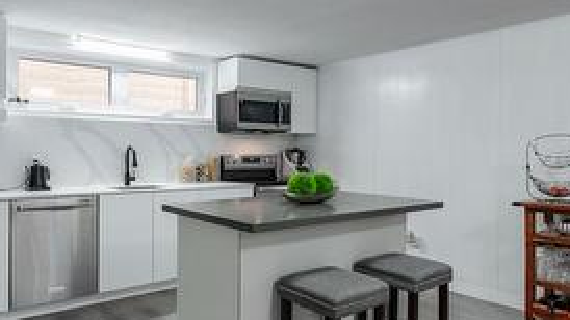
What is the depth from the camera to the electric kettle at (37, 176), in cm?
363.3
